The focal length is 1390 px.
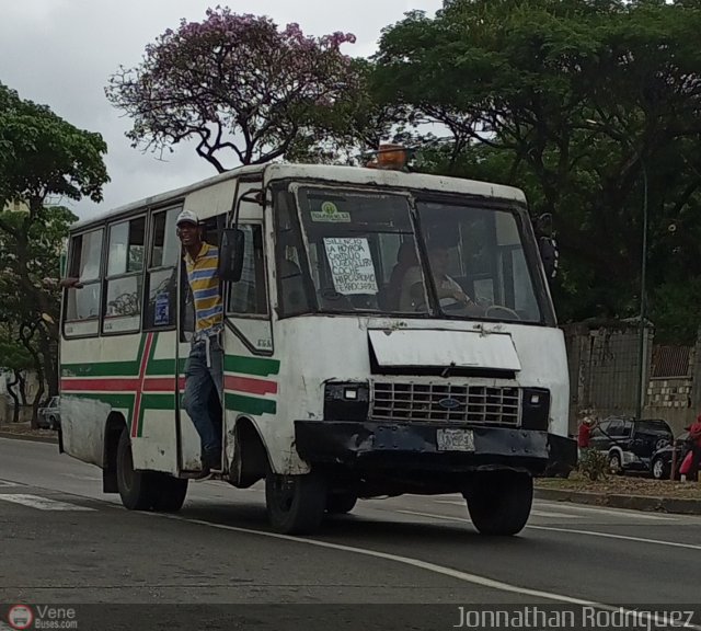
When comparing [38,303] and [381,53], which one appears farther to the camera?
[38,303]

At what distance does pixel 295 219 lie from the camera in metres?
10.8

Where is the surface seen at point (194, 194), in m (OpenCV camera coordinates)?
(-1.39, -1.08, 12.32)

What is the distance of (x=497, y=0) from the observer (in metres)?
33.1

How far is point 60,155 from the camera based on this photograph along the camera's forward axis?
3850 centimetres

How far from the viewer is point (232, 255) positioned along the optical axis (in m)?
10.8

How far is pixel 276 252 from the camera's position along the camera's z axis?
1077 centimetres

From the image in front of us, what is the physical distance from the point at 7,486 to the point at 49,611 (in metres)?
9.71

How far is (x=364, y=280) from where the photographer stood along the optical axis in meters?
10.7

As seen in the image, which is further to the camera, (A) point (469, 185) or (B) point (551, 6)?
(B) point (551, 6)

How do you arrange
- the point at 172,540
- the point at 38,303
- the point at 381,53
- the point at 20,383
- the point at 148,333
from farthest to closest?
1. the point at 20,383
2. the point at 38,303
3. the point at 381,53
4. the point at 148,333
5. the point at 172,540

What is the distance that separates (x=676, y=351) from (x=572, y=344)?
3.02 metres

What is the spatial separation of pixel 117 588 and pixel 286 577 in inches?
43.4

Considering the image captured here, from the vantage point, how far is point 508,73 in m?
29.6

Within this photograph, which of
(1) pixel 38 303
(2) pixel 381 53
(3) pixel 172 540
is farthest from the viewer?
(1) pixel 38 303

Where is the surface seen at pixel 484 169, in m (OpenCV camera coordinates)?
(3.45, -3.76, 35.62)

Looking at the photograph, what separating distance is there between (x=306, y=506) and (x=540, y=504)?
29.1 feet

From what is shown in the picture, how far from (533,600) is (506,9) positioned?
26054mm

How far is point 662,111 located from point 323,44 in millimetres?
7795

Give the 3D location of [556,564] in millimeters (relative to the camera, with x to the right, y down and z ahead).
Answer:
(1438, 1736, 9656)

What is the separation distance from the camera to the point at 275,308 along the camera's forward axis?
35.0 ft

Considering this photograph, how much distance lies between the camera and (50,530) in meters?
10.7

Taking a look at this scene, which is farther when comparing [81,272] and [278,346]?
[81,272]
